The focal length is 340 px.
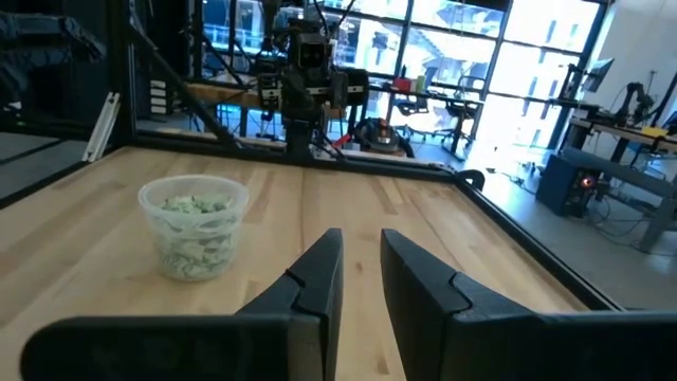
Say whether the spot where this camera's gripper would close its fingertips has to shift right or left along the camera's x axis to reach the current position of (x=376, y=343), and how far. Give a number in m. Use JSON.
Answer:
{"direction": "right", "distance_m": 0.026}

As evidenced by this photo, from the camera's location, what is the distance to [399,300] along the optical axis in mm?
86

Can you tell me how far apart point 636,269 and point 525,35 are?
3072mm

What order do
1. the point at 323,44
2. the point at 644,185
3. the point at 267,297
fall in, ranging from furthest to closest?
the point at 644,185, the point at 323,44, the point at 267,297

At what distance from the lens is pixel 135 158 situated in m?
0.662

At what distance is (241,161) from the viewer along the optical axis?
0.736 meters

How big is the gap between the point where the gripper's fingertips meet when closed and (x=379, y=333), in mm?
247

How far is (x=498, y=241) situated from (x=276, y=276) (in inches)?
14.43

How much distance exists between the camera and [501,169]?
423.0 cm

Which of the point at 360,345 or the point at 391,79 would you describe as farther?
the point at 391,79

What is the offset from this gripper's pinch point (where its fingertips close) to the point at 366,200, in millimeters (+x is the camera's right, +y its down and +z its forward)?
(46, 2, 519)

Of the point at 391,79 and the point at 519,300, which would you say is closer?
the point at 519,300

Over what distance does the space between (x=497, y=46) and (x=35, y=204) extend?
4.838 m

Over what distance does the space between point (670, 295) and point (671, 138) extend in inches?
54.05

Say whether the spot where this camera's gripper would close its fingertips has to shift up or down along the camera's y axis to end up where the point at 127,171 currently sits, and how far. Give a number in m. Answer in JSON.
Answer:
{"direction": "up", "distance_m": 0.048}

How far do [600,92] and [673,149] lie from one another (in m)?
1.448

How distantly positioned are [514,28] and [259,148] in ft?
15.056

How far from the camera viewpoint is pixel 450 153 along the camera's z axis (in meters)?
4.374

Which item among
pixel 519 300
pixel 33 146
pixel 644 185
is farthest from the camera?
pixel 644 185

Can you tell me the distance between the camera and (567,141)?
11.986 ft

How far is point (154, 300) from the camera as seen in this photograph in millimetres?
322

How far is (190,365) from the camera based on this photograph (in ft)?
0.123

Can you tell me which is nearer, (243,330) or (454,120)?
(243,330)

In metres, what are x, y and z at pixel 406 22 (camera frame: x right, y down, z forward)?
(0.866, -2.016, 4.174)

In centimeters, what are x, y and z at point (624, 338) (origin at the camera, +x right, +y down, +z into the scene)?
(3.1, 1.6, 3.7)

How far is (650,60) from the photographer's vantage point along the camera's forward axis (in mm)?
3414

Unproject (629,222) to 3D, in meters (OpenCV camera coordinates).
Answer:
(2.739, 0.313, 3.179)
